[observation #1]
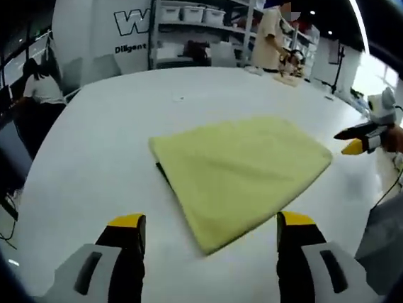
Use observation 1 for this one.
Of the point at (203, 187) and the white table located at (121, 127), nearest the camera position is the point at (203, 187).
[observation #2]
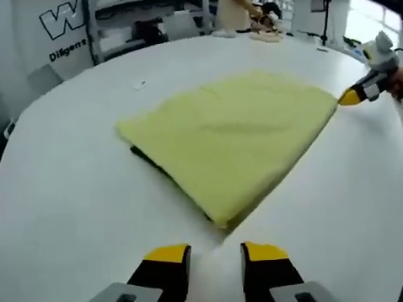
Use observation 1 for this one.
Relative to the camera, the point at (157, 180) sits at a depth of 21.6 cm.
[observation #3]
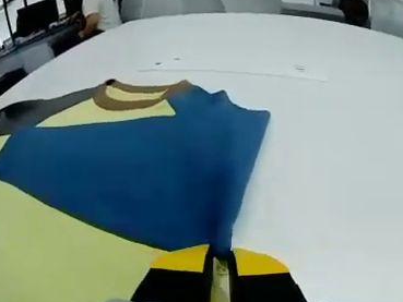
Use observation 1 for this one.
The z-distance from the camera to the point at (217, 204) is 19.1 cm.
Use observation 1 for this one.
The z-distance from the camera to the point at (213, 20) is 153.5 cm.
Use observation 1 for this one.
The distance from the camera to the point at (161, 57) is 165.0 cm.
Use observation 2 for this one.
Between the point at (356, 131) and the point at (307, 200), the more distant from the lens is the point at (356, 131).
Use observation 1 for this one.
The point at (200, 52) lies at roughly 187.0 cm from the camera.
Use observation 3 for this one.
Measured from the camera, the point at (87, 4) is 139.1 cm away.
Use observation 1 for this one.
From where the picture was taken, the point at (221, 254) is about 14.0 cm away.
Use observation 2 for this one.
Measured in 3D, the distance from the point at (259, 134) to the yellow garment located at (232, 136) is 3.7 cm.
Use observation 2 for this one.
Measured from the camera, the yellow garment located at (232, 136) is 22.2 cm away.
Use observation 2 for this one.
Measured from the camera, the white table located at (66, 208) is 15.7 cm away.
